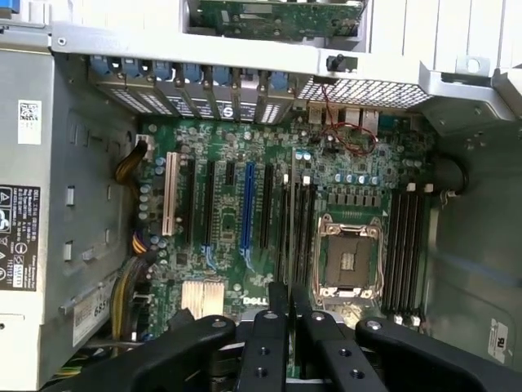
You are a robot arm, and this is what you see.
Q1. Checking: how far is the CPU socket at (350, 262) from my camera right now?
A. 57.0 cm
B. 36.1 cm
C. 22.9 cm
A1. B

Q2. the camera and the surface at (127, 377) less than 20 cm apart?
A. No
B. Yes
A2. B

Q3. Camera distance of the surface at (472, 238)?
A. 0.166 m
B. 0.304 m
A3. B

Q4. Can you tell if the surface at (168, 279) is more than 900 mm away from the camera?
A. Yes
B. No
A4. B

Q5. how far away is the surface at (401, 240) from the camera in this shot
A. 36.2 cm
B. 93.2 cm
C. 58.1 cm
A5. A

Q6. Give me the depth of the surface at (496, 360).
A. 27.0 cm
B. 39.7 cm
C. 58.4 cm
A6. A

